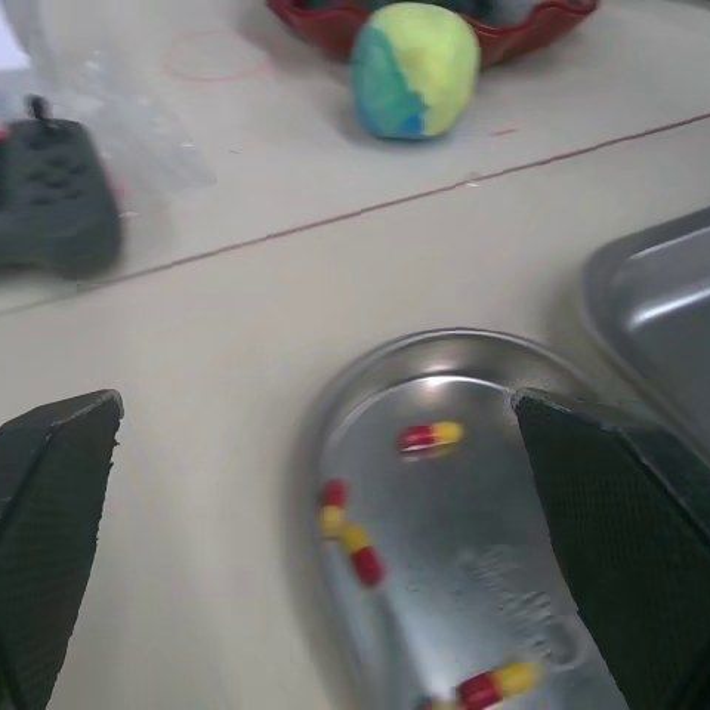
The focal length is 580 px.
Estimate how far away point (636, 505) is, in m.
0.07
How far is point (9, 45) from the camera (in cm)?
29.1
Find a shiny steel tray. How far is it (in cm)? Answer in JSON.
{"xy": [471, 599], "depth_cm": 17.1}
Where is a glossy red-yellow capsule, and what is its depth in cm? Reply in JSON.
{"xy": [422, 437], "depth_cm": 20.1}
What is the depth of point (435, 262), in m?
0.26
